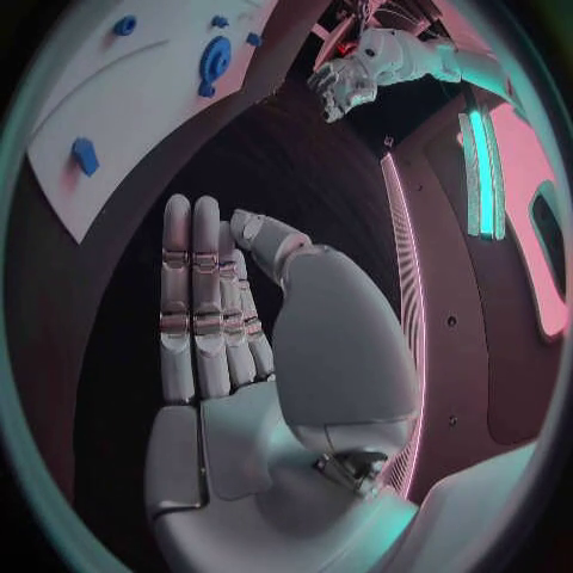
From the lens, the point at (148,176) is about 6.5 inches away.
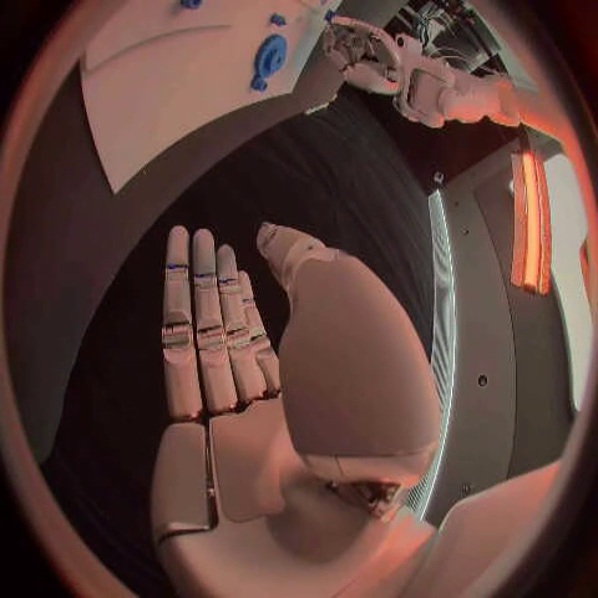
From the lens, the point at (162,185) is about 6.8 inches away.
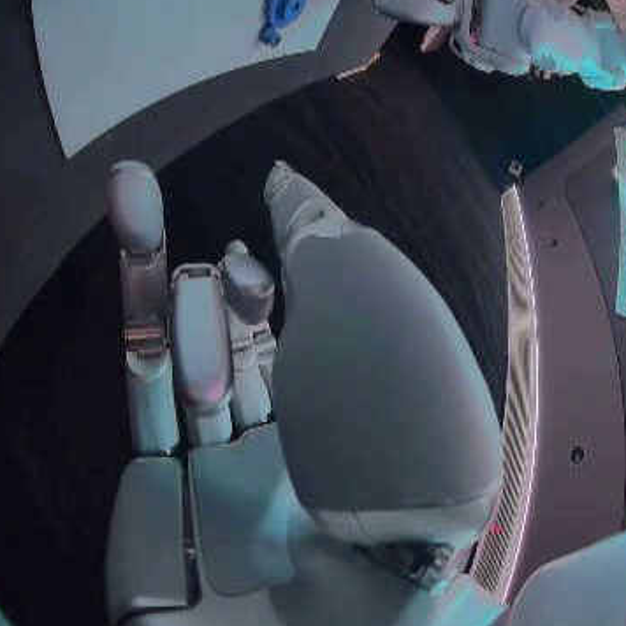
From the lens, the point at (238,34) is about 6.6 inches away.
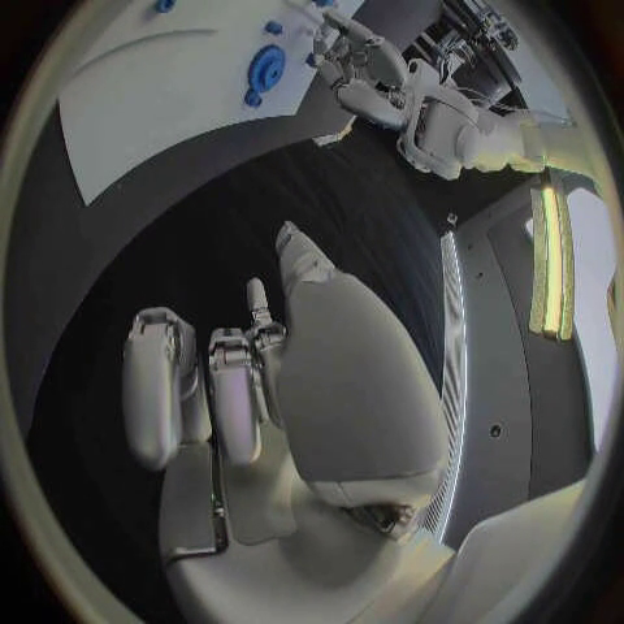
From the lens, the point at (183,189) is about 8.4 inches away.
